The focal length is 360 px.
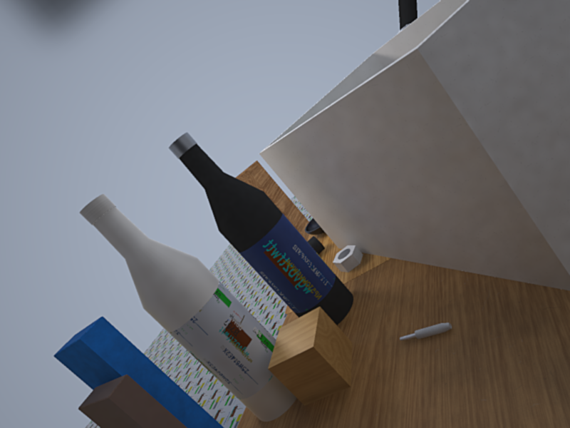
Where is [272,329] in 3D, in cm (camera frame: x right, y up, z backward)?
(-9.3, -86.4, -269.4)

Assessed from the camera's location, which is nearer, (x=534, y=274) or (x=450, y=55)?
(x=450, y=55)

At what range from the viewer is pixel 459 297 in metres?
0.353

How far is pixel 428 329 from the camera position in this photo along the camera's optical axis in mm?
337

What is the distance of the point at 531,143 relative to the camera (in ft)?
0.842

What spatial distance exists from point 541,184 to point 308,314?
25.1 cm

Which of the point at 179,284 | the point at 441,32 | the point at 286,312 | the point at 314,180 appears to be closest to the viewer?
the point at 441,32

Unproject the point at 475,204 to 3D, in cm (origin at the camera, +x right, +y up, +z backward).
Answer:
(15.3, 0.8, -29.0)

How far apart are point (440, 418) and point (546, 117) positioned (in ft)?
0.768

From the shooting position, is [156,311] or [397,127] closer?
[397,127]

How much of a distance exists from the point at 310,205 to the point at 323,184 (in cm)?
11.1

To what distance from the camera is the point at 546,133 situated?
26.1 cm

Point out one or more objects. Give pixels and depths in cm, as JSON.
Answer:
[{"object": "cube", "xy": [312, 357], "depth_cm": 35.3}, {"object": "bottle", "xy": [197, 312], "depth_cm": 36.7}, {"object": "plug", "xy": [428, 332], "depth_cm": 33.7}]

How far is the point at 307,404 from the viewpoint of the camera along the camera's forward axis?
381 millimetres

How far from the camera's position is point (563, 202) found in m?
0.267

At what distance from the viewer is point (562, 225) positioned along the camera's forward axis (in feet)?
0.873

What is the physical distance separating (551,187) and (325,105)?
428mm

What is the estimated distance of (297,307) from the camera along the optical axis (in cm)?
46.1
